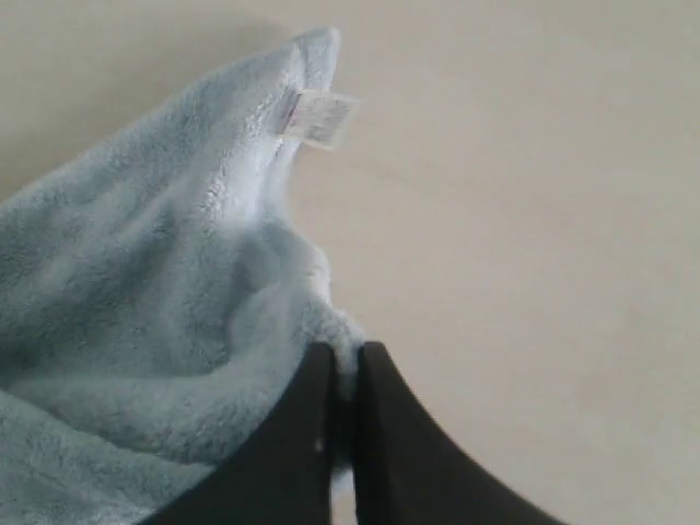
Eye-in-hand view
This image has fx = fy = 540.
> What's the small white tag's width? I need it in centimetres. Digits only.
3.4
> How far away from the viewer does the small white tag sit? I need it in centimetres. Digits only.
33.3
